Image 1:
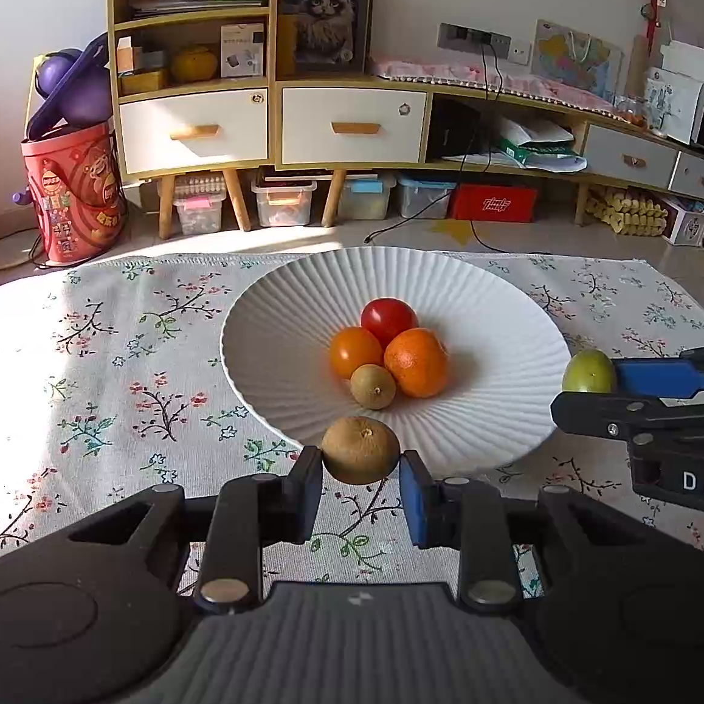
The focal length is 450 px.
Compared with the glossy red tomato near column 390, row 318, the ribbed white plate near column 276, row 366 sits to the left in the photo.
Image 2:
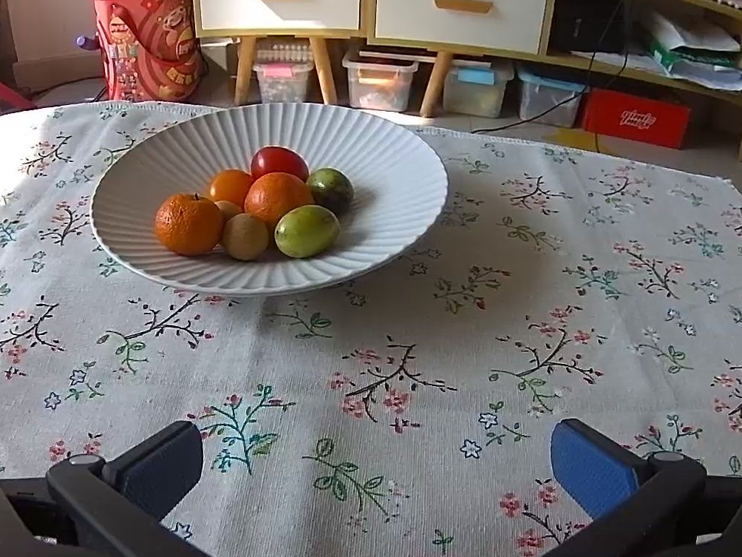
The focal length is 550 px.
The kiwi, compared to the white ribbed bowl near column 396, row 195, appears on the left side in the image.
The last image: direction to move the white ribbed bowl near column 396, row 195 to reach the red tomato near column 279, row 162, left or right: left
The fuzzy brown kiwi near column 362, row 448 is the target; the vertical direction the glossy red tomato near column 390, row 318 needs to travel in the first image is down.
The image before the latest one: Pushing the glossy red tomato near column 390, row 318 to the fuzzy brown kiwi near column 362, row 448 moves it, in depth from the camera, closer
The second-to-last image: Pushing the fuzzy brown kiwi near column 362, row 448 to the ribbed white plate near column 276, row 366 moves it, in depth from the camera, farther
